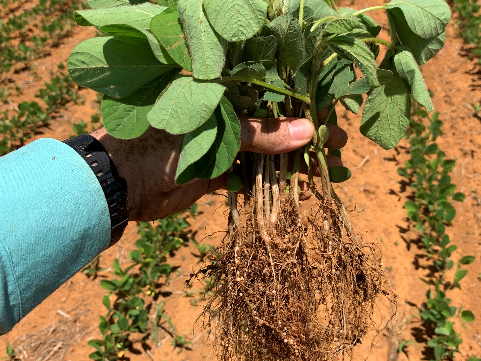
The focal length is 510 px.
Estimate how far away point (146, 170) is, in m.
0.347
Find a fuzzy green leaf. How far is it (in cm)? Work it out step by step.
Pixel: (114, 65)
Endpoints: (66, 64), (173, 66)
Apparent size = √((173 - 66)² + (66 - 64)²) = 107 px
Actual size ≈ 5.9 cm
Distance from the camera = focal length · actual size / apparent size = 510 · 5.9 / 107 = 28.1 cm
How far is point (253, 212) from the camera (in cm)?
34.4
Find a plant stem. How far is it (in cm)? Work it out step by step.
Pixel: (316, 124)
Endpoints: (316, 49), (326, 199)
Apparent size = √((326 - 316)² + (199 - 49)²) = 150 px
Actual size ≈ 10.0 cm
Distance from the camera = focal length · actual size / apparent size = 510 · 10.0 / 150 = 34.0 cm
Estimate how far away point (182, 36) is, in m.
0.272
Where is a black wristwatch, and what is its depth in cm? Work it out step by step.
Pixel: (105, 180)
Endpoints: (84, 134), (123, 232)
Apparent size = √((123 - 84)² + (232 - 134)²) = 105 px
Actual size ≈ 6.6 cm
Distance from the camera = focal length · actual size / apparent size = 510 · 6.6 / 105 = 32.1 cm
